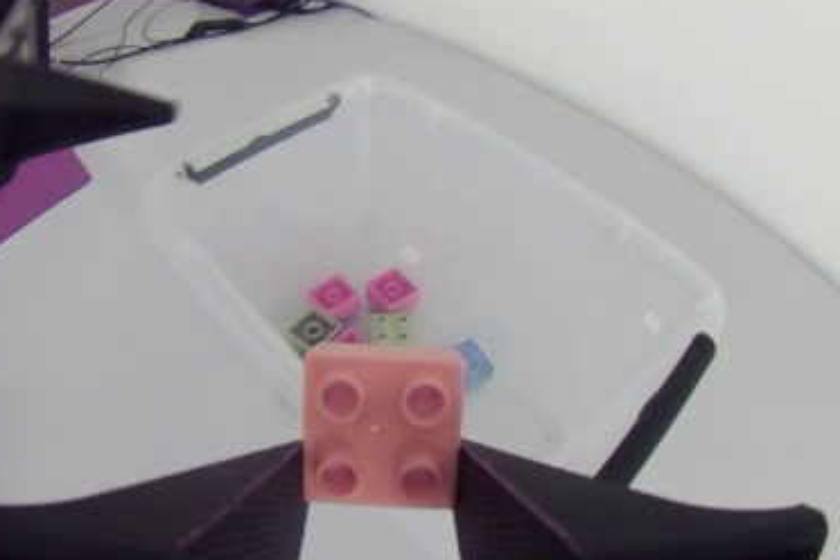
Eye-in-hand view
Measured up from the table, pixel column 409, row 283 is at 0.9 in.
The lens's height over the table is 13.7 in.
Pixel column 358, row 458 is 10.1 in above the table.
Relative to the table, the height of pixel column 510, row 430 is 0.0 in.
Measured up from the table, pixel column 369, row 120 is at 5.9 in.
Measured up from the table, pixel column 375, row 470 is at 10.0 in.
